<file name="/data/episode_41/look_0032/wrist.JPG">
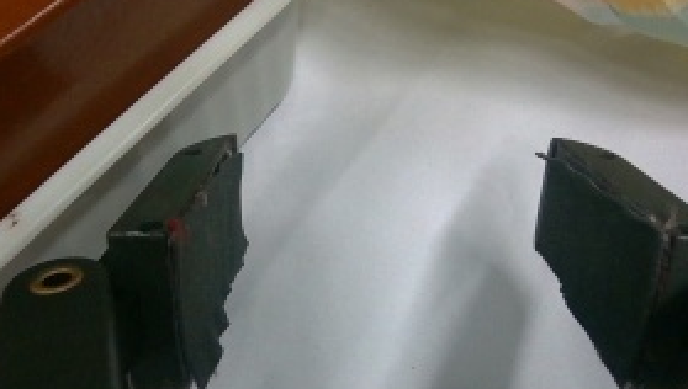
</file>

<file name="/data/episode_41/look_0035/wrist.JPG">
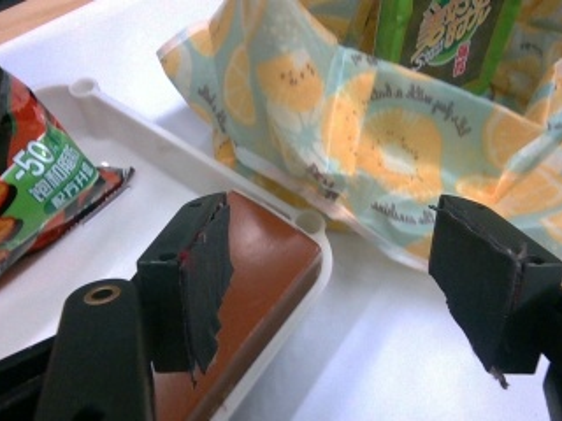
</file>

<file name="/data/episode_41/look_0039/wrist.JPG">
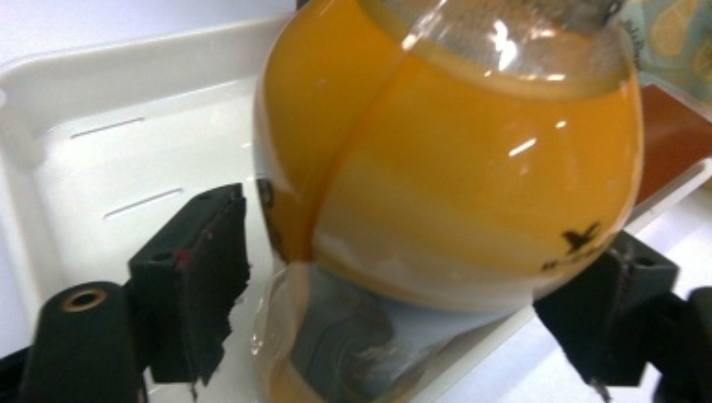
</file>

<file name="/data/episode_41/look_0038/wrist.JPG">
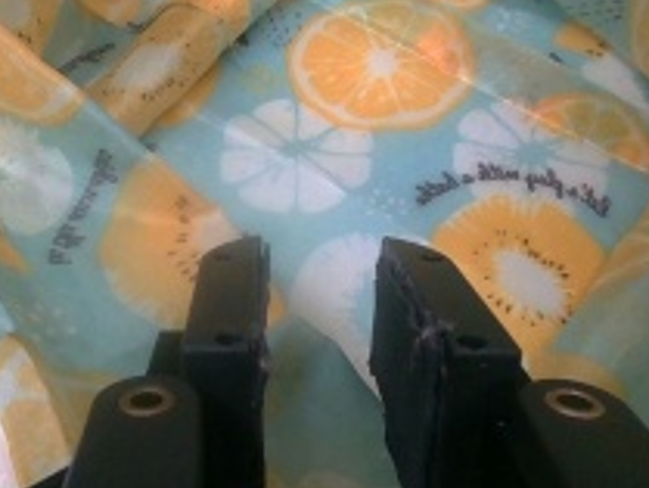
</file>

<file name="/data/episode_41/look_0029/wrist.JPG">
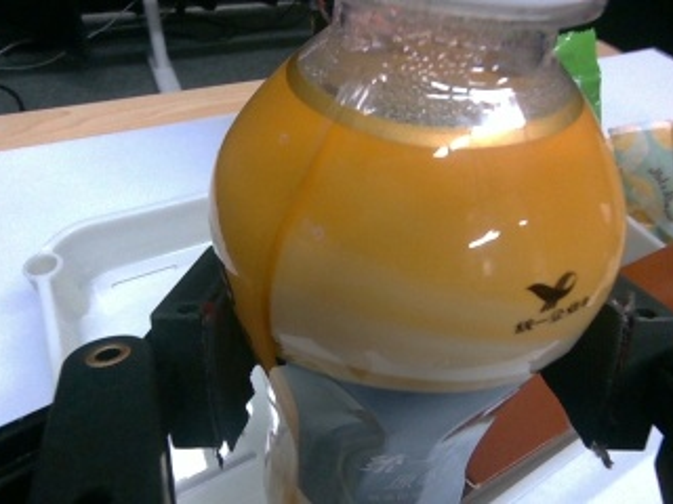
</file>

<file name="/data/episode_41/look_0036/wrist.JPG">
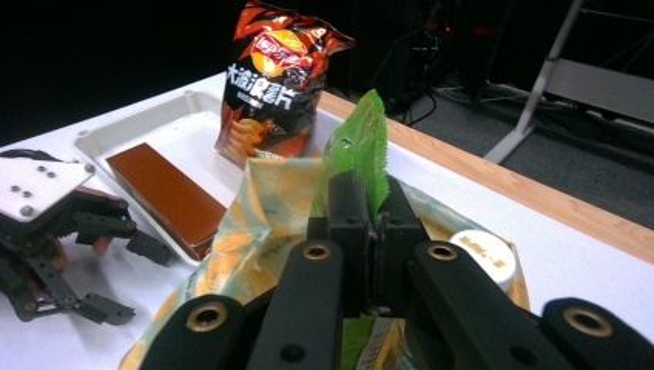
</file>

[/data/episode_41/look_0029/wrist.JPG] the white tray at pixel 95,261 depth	25 centimeters
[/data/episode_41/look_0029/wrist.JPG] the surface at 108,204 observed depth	30 centimeters
